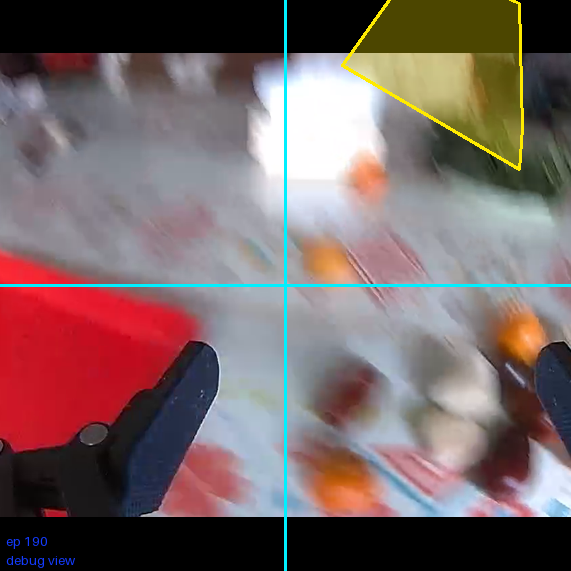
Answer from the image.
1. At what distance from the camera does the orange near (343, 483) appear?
0.200 m.
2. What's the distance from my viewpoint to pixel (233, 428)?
0.233 m.
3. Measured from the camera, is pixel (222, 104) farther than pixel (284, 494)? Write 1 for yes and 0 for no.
1
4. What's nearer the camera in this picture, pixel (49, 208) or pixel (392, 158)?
Pixel (49, 208).
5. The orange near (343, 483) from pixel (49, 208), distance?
0.392 m.
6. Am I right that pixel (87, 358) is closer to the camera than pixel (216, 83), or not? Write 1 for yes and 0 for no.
1
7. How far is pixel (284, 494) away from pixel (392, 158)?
0.433 m.
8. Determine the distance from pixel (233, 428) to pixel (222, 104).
0.558 m.
